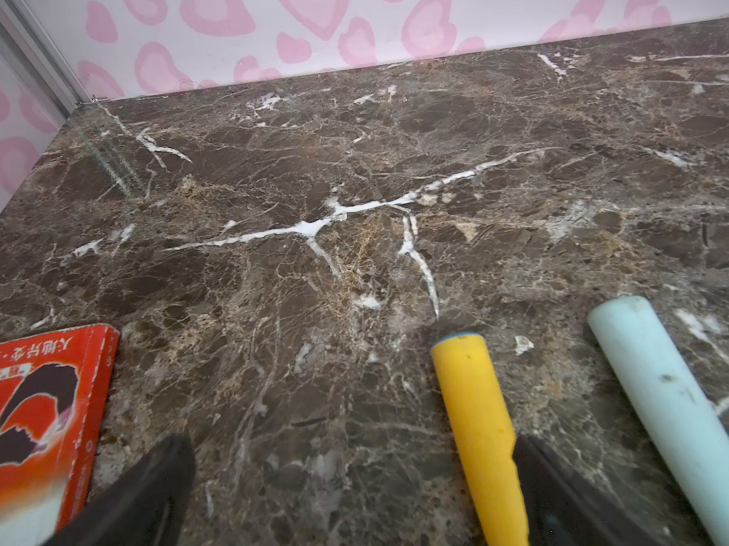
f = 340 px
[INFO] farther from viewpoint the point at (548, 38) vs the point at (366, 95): the point at (548, 38)
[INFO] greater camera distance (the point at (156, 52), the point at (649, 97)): the point at (156, 52)
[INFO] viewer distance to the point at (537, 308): 19 cm
